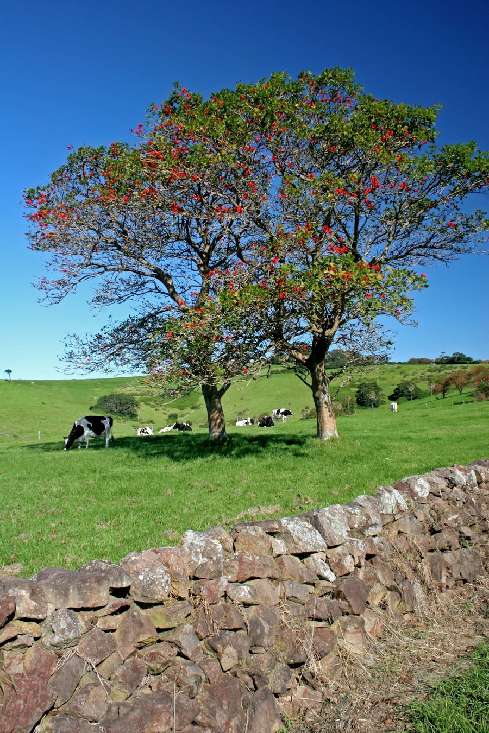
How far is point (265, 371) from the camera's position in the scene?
60.3ft

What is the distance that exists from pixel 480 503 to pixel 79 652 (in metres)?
8.63

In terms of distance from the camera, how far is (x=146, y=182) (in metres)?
18.1

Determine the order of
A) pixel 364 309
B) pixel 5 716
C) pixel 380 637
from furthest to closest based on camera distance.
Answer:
pixel 364 309, pixel 380 637, pixel 5 716

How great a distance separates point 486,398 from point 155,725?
177 ft

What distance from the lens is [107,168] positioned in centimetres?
1867

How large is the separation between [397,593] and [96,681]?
473 centimetres

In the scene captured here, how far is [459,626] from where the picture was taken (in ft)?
24.0

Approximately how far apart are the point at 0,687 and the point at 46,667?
1.24 feet

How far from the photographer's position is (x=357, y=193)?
16.7m

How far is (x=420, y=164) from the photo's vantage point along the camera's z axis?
16141 millimetres

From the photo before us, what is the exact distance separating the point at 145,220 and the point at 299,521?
51.7 ft

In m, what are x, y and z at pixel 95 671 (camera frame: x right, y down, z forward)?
(-1.35, 2.76, 4.50)

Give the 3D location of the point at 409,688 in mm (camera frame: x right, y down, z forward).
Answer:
(1907, 3710, 5723)

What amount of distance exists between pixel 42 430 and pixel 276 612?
4978cm

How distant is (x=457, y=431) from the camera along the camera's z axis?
2533 cm

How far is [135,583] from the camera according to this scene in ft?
16.3

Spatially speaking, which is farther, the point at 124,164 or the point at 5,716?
the point at 124,164

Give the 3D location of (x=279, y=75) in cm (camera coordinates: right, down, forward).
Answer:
(121, -1022, 1744)

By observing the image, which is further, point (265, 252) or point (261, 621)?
point (265, 252)

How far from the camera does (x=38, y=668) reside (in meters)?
4.23

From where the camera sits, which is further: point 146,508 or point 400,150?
point 400,150

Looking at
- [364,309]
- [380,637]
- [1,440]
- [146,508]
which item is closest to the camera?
[380,637]
